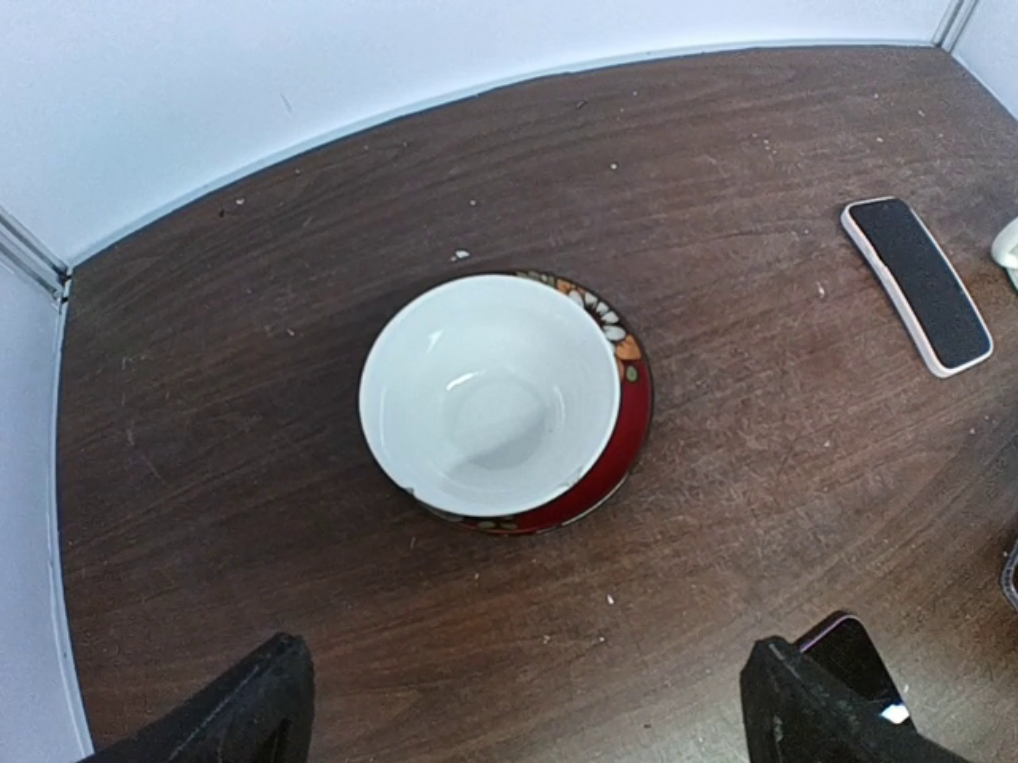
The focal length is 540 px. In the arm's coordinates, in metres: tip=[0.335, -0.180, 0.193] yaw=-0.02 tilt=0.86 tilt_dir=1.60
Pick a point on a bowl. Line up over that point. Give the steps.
Bowl: at (485, 399)
Spot straight below the gripper: (547, 645)
Gap right in the picture ≈ -0.032 m
Gap up in the picture ≈ 0.126 m
Picture right, in the arm's axes = (cos(yaw), sin(yaw)) = (cos(-0.02), sin(-0.02)) = (1.000, -0.020)
Picture up, in the arm's axes = (-sin(yaw), cos(yaw)) = (0.020, 1.000)
Move = gap right · picture right + gap up · picture up = -0.032 · (1.000, -0.020) + 0.126 · (0.020, 1.000) = (-0.029, 0.127) m
Target = tip + move = (0.335, -0.180) + (-0.029, 0.127) = (0.306, -0.053) m
Distance to move = √((-0.029)² + 0.127²) = 0.130 m
Already lined up (within 0.02 m)? 0.130 ≥ 0.02, so no
